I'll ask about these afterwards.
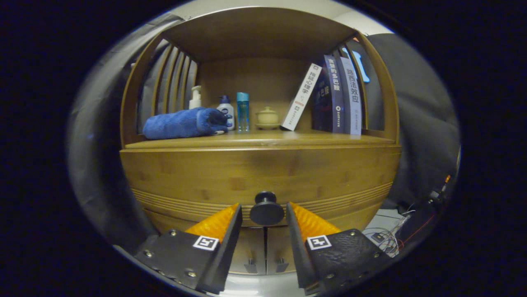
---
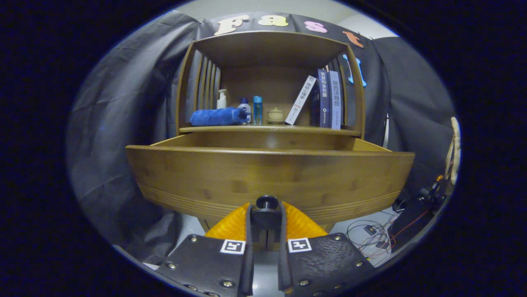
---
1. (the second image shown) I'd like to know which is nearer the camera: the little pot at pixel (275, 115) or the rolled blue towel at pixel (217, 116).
the rolled blue towel
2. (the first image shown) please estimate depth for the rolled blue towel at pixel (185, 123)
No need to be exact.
roughly 197mm
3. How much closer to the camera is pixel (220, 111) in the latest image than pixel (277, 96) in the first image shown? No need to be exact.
110mm
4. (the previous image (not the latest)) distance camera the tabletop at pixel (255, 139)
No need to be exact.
roughly 162mm
